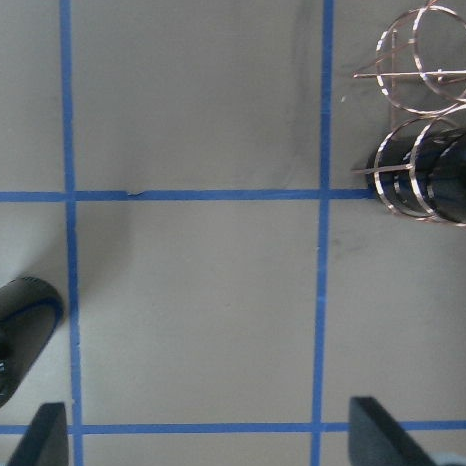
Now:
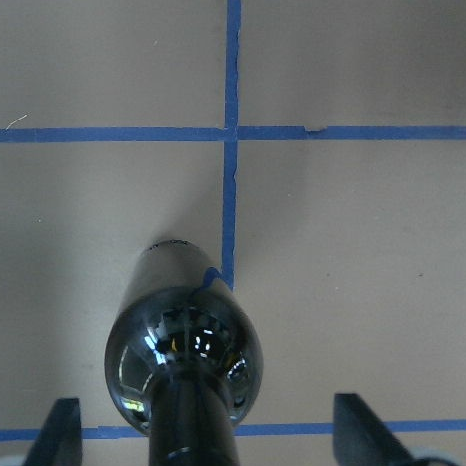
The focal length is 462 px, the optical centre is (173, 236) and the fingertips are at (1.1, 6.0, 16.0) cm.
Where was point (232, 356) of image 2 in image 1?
out of view
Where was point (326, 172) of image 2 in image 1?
[146, 225]
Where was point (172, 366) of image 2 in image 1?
out of view
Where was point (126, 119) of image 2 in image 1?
out of view
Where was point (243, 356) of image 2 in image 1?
[3, 362]
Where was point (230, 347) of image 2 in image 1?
out of view
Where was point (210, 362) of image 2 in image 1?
out of view
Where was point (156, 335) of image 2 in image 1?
out of view
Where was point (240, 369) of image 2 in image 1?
out of view
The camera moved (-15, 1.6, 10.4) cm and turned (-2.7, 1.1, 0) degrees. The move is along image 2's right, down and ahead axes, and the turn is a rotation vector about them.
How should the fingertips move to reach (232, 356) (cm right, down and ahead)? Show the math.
In image 1: out of view, so can't triangulate
Depth ≈ 19.2 cm
Right of the camera = (x - centre x) · depth / focal length = (232 - 173) · 19.2 / 462 = 2.5 cm
Down from the camera = (y - centre y) · depth / focal length = (356 - 236) · 19.2 / 462 = 5.0 cm
From the fingertips = (right, down, depth) - fingertips = (2.5, 5.0, 19.2) - (1.1, 6.0, 16.0) = (1.4, -1.0, 3.2) cm
Between the fingers? no
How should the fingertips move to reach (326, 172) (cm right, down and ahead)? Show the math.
In image 1: (146, 225)
Lens distortion: small
Corrected for the turn = (146, 225) rotated by (2.7, -1.1, 0) degrees = (137, 203)
Shift in x = 137 - 326 = -189 px
Pixels from centre = 137 - 173 = -36 px
Depth = (focal length · move right - pixels from centre · move ahead) / shift = (462 · (-15) - (-36) · 10.4) / (-189) = (-6930 - (-374.4)) / (-189) = -6555.6 / (-189) = 34.7 cm
Right of the camera = (x - centre x) · depth / focal length = (326 - 173) · 34.7 / 462 = 11.5 cm
Down from the camera = (y - centre y) · depth / focal length = (172 - 236) · 34.7 / 462 = -4.8 cm
From the fingertips = (right, down, depth) - fingertips = (11.5, -4.8, 34.7) - (1.1, 6.0, 16.0) = (10.4, -10.8, 18.7) cm
Between the fingers? no
